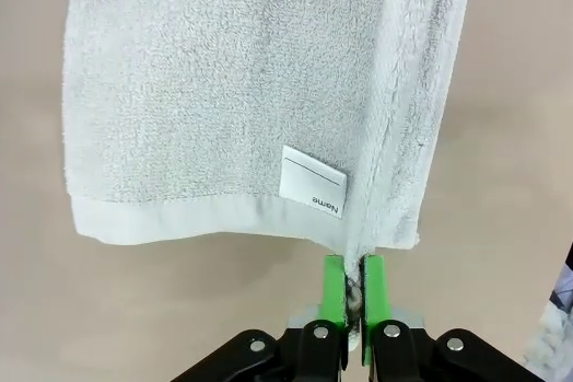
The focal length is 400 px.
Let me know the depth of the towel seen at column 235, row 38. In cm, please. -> 14.3
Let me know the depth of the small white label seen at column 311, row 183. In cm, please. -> 16.3
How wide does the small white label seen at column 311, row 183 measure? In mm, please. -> 19
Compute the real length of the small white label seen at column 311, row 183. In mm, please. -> 29
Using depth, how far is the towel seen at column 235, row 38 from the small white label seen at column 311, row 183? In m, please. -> 0.066
